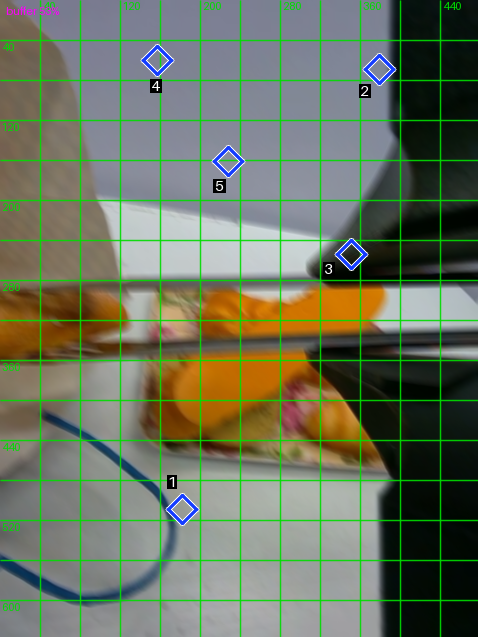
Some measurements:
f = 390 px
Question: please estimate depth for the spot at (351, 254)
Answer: 9 centimeters

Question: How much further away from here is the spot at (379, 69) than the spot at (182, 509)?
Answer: 28 centimeters

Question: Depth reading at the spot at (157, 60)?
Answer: 49 centimeters

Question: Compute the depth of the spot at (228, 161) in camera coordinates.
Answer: 60 centimeters

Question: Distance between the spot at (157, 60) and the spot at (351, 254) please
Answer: 52 centimeters

